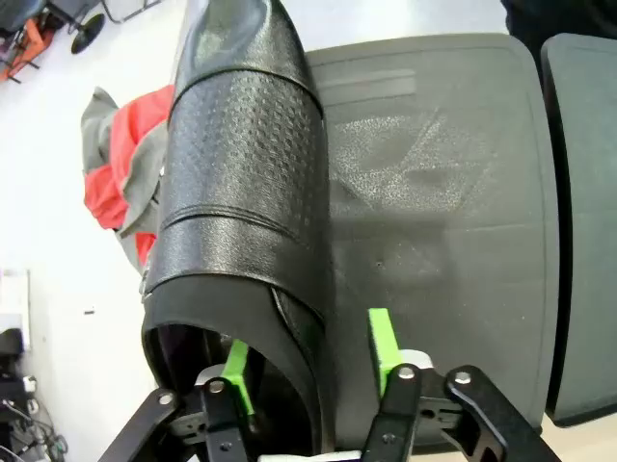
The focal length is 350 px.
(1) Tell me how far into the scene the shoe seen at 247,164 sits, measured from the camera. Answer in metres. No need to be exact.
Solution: Approximately 0.13m.
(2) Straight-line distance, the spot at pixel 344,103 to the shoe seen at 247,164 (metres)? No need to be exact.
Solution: Approximately 0.08m.
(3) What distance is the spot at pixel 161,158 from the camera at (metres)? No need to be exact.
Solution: Approximately 0.44m.
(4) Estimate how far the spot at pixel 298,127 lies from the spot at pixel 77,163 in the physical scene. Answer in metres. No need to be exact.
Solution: Approximately 2.01m.
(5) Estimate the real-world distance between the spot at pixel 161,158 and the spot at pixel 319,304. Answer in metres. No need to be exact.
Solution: Approximately 0.40m.
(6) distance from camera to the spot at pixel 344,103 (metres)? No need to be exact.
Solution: Approximately 0.18m.
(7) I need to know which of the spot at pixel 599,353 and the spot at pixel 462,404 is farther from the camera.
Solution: The spot at pixel 599,353.
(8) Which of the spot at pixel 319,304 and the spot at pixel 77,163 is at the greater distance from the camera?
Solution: The spot at pixel 77,163.
